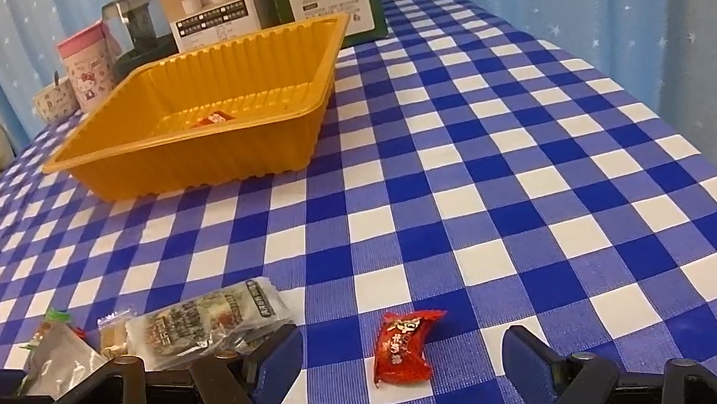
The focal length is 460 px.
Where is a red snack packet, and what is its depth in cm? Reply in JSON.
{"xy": [401, 365], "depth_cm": 18.8}
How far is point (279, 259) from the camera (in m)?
0.271
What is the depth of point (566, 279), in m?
0.220
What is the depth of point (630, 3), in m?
0.769
